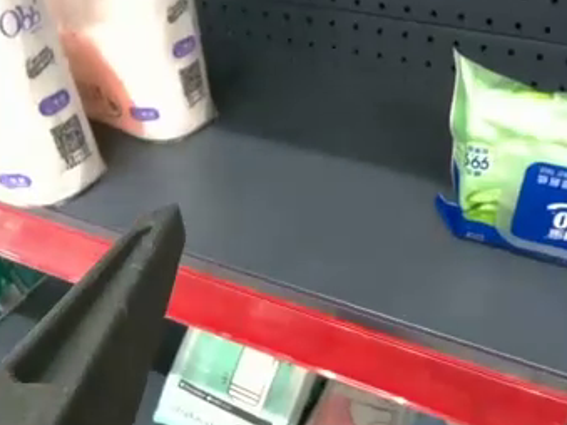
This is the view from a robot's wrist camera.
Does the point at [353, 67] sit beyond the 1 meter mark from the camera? no
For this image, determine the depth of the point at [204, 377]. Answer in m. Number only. 0.716
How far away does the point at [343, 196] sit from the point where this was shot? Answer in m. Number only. 0.397
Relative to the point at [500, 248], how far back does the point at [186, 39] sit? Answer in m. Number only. 0.091
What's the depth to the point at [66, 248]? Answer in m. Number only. 0.412
